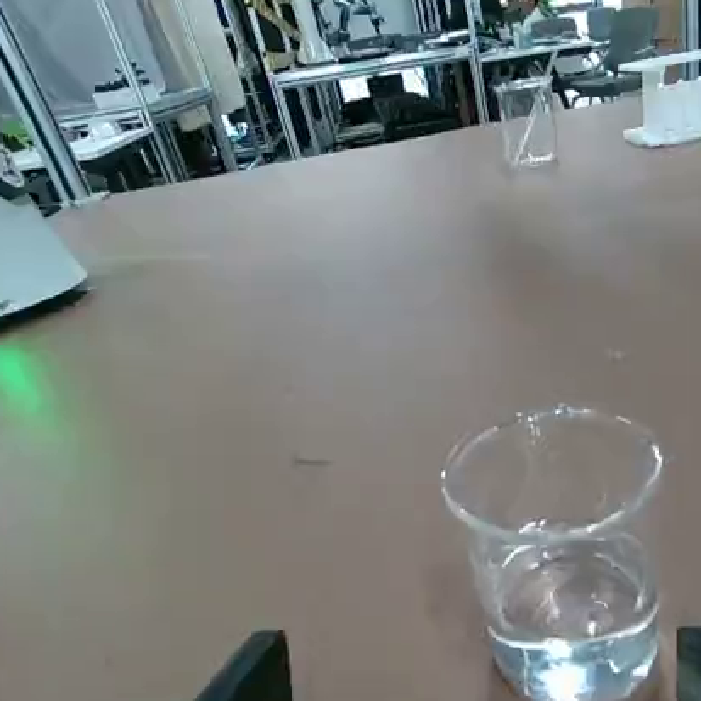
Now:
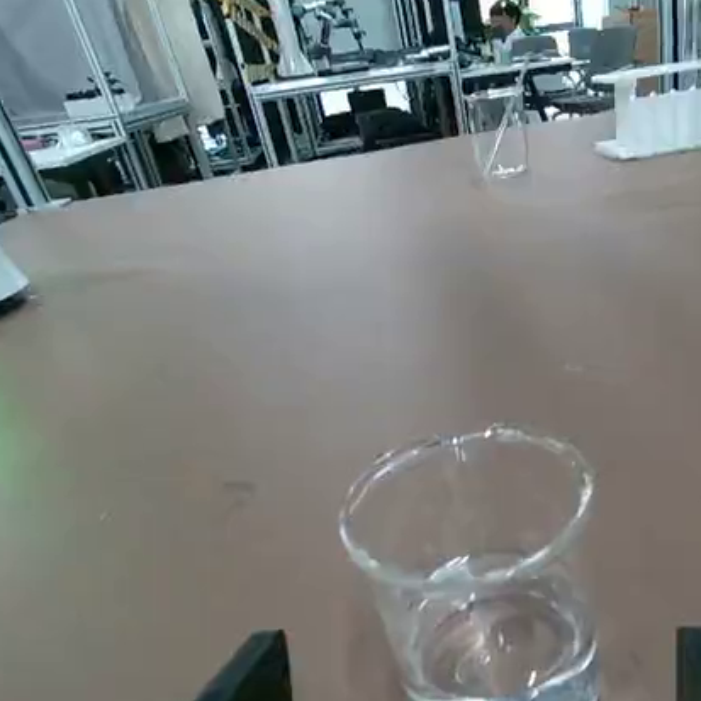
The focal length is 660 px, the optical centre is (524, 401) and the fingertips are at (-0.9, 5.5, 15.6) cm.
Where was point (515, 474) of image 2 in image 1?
[586, 447]
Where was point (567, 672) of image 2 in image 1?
[632, 625]
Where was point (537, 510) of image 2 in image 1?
[607, 478]
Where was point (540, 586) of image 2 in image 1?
[607, 548]
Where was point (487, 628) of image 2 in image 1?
[557, 585]
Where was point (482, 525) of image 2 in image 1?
[556, 492]
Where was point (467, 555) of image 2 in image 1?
[543, 520]
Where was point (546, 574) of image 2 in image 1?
[613, 536]
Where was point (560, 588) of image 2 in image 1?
[626, 550]
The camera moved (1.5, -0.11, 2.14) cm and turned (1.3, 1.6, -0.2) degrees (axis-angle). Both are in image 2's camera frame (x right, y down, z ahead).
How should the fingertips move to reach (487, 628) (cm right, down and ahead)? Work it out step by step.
In image 1: (557, 585)
Lens distortion: small
With the camera's turn undone = (557, 585) rotated by (-1.3, -1.6, 0.2) degrees = (538, 601)
Disparity in x = 538 - 487 = 51 px
Pixels from centre = 538 - 524 = 14 px
Depth = (focal length × move right - pixels from centre × move ahead) / disparity = (660 × 1.5 - 14 × 2.14) / 51 = (990 - 29.96) / 51 = 960.04 / 51 = 18.8 cm
Right of the camera = (x - centre x) × depth / focal length = (487 - 524) × 18.8 / 660 = -1.1 cm
Down from the camera = (y - centre y) × depth / focal length = (628 - 401) × 18.8 / 660 = 6.5 cm
Offset = (right, down, depth) - fingertips = (-1.1, 6.5, 18.8) - (-0.9, 5.5, 15.6) = (-0.2, 1.0, 3.2) cm
Between the fingers? no
